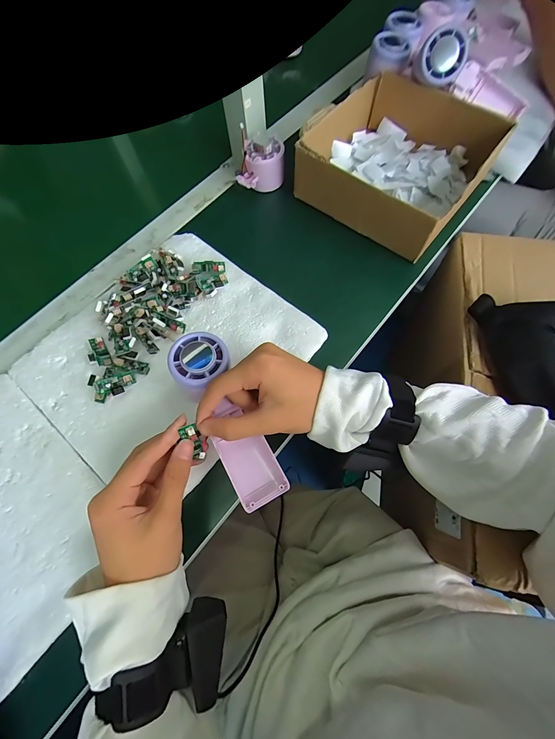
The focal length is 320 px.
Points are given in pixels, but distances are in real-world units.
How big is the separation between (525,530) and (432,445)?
0.093 m

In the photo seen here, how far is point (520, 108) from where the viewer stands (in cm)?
42.3

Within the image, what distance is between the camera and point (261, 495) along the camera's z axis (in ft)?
0.895

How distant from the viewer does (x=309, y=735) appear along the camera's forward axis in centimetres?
29.1

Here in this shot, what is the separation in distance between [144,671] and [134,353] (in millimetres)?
265

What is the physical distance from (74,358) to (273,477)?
0.859 feet

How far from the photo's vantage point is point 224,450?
286mm

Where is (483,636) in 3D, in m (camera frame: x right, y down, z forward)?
(0.143, 0.186, 0.220)

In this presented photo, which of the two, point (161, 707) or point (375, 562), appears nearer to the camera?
point (161, 707)

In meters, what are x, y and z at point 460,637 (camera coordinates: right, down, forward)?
(0.135, 0.197, 0.233)

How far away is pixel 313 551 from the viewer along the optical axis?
40.4cm

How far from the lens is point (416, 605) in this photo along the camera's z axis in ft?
1.068

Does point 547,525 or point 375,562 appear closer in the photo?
point 547,525

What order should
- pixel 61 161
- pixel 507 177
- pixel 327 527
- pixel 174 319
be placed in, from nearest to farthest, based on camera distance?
pixel 174 319, pixel 327 527, pixel 507 177, pixel 61 161

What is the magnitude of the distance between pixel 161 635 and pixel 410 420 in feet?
0.826

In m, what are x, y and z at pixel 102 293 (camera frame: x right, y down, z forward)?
(-0.222, -0.097, 0.401)

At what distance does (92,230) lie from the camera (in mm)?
876

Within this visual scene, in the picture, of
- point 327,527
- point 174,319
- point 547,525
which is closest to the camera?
point 547,525

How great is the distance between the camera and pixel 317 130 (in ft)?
1.317

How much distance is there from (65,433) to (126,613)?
188mm

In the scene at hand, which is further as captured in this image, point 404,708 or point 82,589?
point 82,589

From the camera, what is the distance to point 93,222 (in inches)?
33.84

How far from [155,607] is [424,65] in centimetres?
63.5
